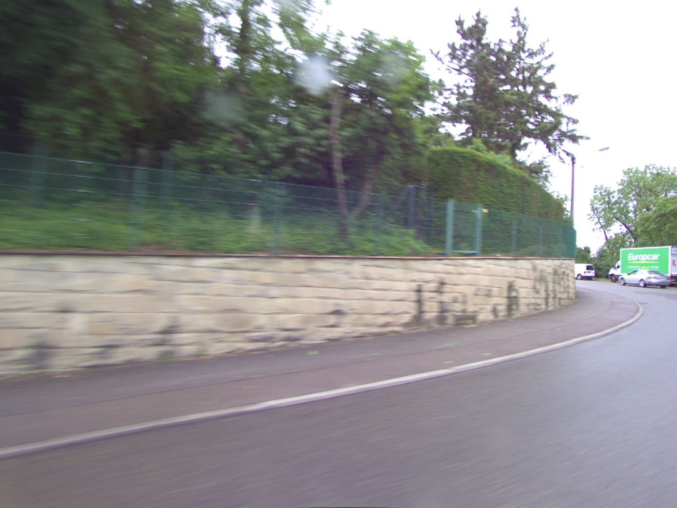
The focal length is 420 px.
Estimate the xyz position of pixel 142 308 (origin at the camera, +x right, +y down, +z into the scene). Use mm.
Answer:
(-2969, 795, 6394)

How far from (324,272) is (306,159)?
2.52 m

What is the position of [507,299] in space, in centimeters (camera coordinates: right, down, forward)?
(487, 127, 1182)

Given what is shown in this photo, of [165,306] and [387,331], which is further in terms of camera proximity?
[387,331]

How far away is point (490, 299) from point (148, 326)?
8501 millimetres

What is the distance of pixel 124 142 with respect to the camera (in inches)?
372

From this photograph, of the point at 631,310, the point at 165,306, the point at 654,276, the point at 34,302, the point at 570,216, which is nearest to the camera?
the point at 34,302

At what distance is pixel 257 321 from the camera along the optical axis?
7.26m

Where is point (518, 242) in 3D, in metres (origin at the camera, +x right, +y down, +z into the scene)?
(6.09, -0.37, 13.88)

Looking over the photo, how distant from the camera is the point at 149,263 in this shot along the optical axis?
21.4ft

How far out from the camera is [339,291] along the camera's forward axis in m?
8.18

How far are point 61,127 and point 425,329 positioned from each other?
25.6ft

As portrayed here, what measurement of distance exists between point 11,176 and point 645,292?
25.9m

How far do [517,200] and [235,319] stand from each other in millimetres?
10335

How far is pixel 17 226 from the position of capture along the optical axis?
20.4 feet

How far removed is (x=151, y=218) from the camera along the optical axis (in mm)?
7692

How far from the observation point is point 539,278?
1354 centimetres

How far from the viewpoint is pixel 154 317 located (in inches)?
255

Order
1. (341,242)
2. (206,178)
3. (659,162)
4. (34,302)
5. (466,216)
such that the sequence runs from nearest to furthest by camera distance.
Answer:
(34,302)
(341,242)
(206,178)
(466,216)
(659,162)

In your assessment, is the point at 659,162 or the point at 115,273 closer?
the point at 115,273

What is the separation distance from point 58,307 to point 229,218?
11.0 feet

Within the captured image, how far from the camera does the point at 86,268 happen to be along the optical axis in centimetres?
612

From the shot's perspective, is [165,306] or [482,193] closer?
[165,306]
